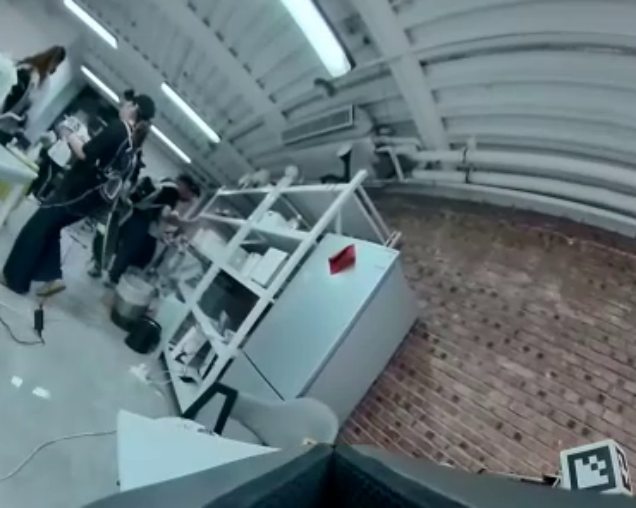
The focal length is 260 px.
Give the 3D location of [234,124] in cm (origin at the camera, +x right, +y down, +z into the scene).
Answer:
(-138.6, -222.3, 429.6)

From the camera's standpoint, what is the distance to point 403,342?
1547mm

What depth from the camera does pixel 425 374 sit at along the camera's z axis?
1.326m

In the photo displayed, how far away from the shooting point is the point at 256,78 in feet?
10.057

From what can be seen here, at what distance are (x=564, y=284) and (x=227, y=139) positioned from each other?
5.194m

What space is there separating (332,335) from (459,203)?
1.692 meters

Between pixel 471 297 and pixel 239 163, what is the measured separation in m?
4.888

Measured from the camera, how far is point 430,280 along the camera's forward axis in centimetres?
174.6

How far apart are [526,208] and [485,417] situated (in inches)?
60.65

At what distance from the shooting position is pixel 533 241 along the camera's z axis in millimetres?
1482

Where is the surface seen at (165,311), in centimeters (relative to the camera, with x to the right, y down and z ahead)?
(-139.6, 47.2, 216.5)

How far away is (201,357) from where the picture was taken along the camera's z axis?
191.3 centimetres

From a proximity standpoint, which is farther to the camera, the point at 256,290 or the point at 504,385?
the point at 256,290

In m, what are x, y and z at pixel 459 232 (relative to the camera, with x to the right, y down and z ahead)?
(1.074, -0.199, 1.874)

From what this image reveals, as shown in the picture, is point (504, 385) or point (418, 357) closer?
point (504, 385)

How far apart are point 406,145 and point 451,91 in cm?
56.4

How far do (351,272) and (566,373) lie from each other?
49.06 inches

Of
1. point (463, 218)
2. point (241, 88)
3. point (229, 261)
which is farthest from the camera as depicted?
point (241, 88)

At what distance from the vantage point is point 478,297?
4.788ft

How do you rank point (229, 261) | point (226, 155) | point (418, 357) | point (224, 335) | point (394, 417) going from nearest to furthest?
1. point (394, 417)
2. point (418, 357)
3. point (224, 335)
4. point (229, 261)
5. point (226, 155)

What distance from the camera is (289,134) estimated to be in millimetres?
3173

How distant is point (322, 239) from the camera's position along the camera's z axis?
63.27 inches

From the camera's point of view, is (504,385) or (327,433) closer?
(327,433)
